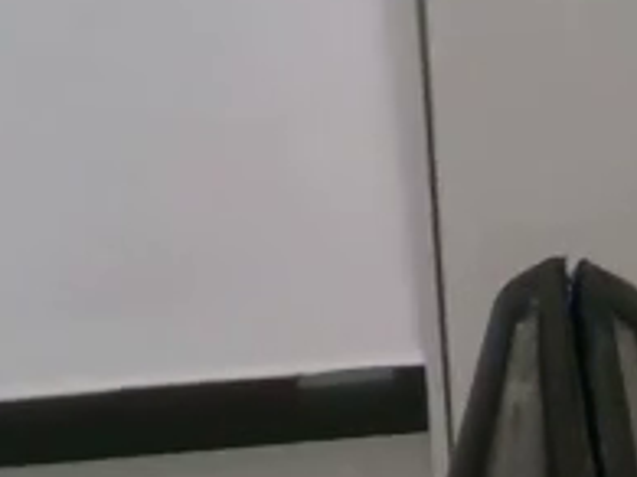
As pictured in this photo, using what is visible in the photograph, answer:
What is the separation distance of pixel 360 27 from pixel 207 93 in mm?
111

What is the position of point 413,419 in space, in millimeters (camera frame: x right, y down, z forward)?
(75, 143, 836)

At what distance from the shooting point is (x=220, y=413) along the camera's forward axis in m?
0.842

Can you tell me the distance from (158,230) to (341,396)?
0.189 metres

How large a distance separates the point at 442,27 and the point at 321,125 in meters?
0.297

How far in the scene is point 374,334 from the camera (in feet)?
2.683

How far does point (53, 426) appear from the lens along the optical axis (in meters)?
0.847

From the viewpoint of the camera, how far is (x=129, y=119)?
2.446 ft

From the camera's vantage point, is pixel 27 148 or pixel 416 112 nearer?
pixel 416 112

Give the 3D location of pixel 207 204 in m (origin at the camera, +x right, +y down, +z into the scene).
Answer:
(-0.075, -0.023, 0.772)

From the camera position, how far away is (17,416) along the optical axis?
2.773ft

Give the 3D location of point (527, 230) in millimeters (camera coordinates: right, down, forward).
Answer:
(99, -4, 498)

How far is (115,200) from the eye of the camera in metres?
0.773

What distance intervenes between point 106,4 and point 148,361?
267mm

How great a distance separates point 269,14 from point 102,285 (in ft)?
0.777

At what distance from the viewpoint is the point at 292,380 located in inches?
32.62

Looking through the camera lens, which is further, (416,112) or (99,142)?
(99,142)

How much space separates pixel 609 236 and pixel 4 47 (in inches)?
16.62

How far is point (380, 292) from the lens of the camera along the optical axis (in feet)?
2.626

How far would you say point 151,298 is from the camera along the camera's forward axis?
80.8 cm
